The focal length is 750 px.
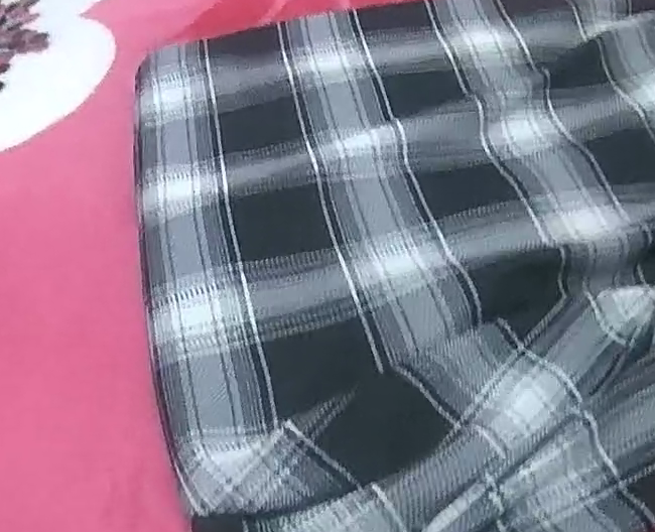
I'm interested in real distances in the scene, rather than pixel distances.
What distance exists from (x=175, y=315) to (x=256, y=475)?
6.5 centimetres

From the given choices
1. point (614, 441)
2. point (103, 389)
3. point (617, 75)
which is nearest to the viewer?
point (614, 441)

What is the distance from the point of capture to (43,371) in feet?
0.79

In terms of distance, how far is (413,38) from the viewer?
0.32 m

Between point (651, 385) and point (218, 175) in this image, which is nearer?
point (651, 385)

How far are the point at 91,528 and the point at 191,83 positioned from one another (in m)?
0.19

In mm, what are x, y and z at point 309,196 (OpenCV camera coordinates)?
(-6, -24, 263)

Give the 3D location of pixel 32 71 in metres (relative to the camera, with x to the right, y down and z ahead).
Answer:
(-0.151, -0.105, 0.359)

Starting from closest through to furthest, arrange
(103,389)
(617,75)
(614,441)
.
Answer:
(614,441)
(103,389)
(617,75)

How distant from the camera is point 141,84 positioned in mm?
316

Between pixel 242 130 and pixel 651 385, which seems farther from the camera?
pixel 242 130

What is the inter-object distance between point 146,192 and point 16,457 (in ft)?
0.35

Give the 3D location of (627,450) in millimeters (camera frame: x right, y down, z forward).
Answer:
(79, 47, 183)

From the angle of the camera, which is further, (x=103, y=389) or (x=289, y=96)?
(x=289, y=96)

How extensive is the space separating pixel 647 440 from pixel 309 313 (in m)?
0.11

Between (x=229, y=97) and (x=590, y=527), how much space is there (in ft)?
0.70

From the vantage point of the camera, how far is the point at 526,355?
20.9 centimetres

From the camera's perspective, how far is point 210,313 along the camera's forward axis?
0.23 m

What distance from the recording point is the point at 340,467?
190 millimetres

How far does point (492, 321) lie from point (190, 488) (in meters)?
0.10

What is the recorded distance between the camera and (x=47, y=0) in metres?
0.40

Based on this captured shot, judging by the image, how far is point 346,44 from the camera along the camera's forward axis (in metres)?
0.32

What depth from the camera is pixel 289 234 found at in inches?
9.96
